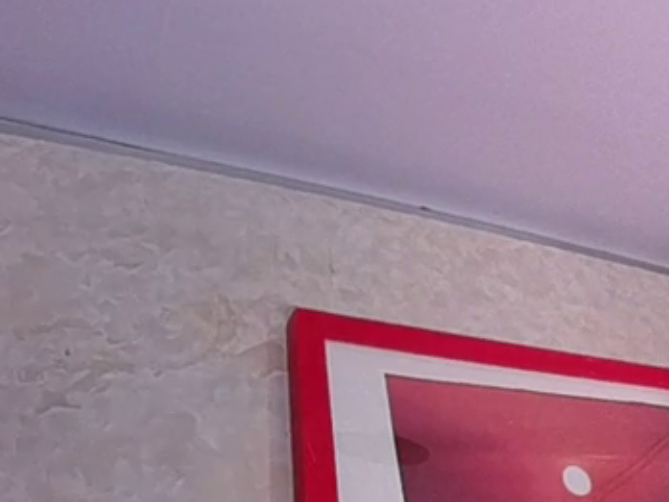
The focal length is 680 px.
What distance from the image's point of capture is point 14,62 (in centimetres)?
51.3

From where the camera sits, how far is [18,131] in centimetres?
53.4

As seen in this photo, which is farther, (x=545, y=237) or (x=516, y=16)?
(x=545, y=237)

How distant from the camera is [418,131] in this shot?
2.024 ft

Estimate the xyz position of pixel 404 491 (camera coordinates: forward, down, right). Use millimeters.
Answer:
(413, 152, 47)

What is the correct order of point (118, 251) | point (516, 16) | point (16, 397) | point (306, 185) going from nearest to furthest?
point (16, 397), point (118, 251), point (516, 16), point (306, 185)

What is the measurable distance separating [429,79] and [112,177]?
0.28 m

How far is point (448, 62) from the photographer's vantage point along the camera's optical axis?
56.9 centimetres

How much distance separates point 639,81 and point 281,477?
19.29 inches

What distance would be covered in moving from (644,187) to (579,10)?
240mm

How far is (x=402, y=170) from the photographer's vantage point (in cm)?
64.6

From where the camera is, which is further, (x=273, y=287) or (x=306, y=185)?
(x=306, y=185)

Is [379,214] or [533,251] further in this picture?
[533,251]

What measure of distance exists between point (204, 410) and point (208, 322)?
0.237 feet

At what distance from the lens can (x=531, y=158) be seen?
2.141 ft

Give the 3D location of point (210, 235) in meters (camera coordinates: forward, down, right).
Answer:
(0.520, -0.012, -0.096)

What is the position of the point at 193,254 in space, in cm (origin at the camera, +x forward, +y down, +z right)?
(50.0, 0.3, -10.5)

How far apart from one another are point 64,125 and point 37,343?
24.5 cm

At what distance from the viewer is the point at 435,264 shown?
598 millimetres

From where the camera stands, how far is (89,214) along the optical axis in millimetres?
490

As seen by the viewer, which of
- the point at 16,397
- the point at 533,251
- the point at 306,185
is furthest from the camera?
the point at 533,251

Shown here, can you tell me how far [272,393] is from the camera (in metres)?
0.44

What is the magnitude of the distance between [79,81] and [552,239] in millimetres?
498
